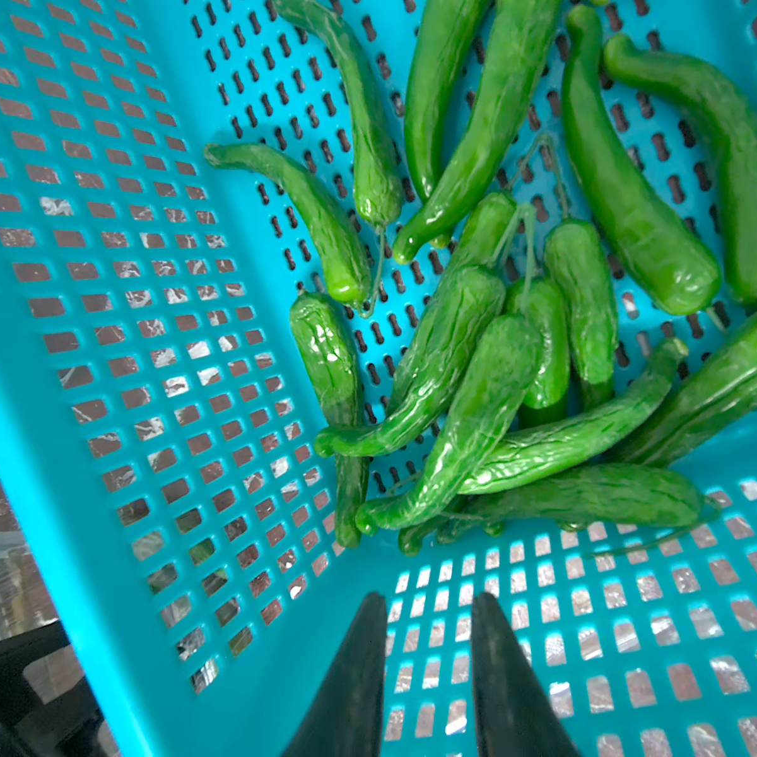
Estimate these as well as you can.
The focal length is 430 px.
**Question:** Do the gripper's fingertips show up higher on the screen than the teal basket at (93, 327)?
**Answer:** no

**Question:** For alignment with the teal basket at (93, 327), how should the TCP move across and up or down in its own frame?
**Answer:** left by 0.110 meters, up by 0.038 meters

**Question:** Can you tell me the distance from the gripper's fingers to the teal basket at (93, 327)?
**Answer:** 0.134 meters

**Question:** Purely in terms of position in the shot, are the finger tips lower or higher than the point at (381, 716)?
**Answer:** higher

